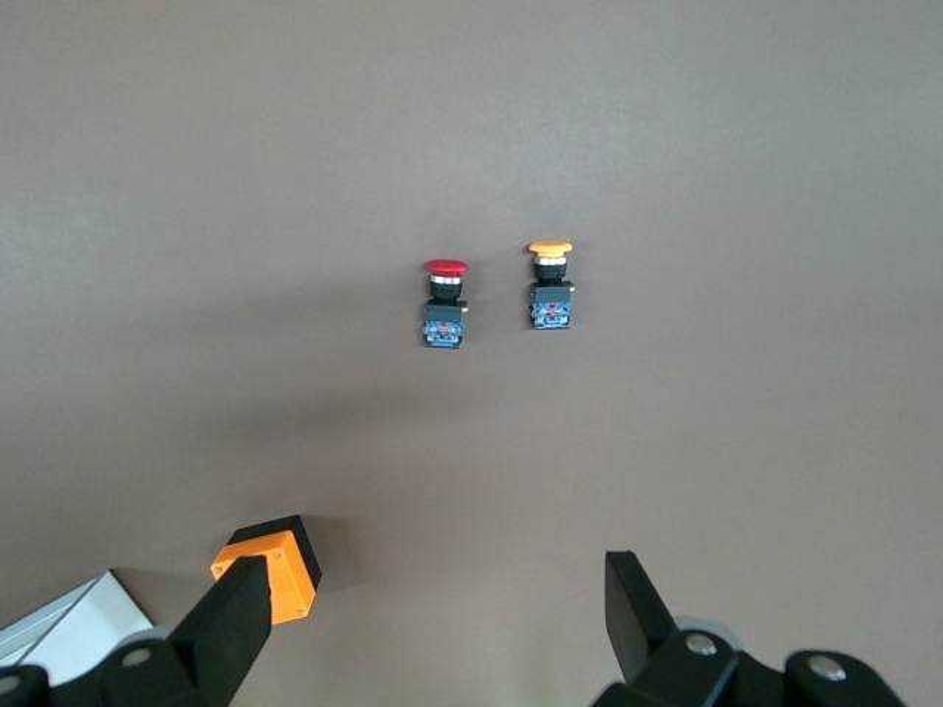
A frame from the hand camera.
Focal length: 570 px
[request] Up-down offset from the TCP line to the red-capped button at pixel (447,268), per the wrist camera (centimetres)? Answer in a sentence.
[reply] Aligning the fingers with the red-capped button at pixel (447,268), as seen in the wrist camera, takes a vertical move of 9.6 cm up.
[request] 44 cm forward along the gripper axis — would that still leave it short of the red-capped button at pixel (447,268)?
[reply] no
